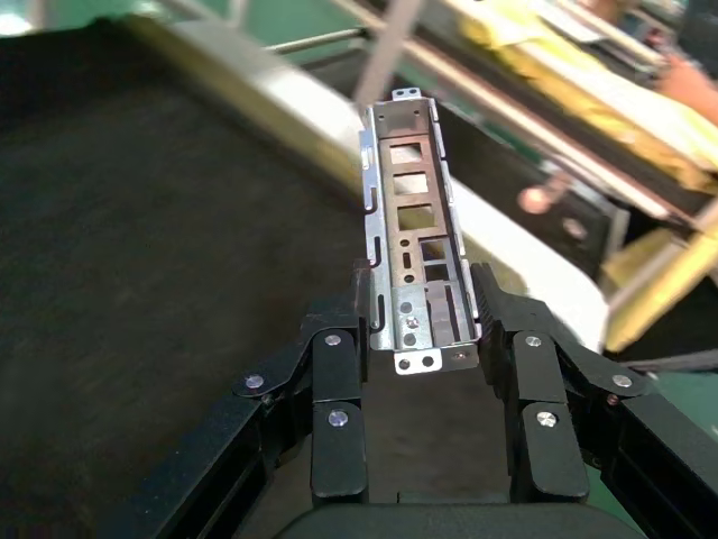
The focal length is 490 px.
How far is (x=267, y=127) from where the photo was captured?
1.383 feet

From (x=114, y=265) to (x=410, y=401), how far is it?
18.5 centimetres

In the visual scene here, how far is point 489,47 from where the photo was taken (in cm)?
91.2

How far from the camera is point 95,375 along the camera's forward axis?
24.0cm

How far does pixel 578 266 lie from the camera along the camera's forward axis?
126.1 centimetres

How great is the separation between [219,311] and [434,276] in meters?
0.158

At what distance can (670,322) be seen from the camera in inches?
41.42

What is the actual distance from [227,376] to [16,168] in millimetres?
180

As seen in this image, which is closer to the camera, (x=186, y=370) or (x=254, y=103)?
(x=186, y=370)

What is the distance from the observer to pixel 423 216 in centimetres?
18.7

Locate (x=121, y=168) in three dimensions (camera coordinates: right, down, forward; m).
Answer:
(-0.156, -0.066, 0.333)

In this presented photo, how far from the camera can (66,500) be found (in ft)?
0.673

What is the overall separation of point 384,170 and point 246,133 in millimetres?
247

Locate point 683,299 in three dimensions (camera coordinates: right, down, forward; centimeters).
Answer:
(76.1, 7.0, 108.4)

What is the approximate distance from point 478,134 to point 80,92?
57.98 inches

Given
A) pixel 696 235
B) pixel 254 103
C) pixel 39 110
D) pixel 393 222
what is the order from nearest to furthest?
pixel 393 222 < pixel 39 110 < pixel 254 103 < pixel 696 235

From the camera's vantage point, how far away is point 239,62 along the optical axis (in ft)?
1.782

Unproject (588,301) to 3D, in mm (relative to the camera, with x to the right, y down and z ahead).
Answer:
(247, 34, 507)

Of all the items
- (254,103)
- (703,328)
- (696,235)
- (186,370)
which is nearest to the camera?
(186,370)

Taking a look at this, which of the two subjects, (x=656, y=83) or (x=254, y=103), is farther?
(x=656, y=83)

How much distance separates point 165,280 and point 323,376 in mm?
208

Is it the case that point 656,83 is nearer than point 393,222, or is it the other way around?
point 393,222

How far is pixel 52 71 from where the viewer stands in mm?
372
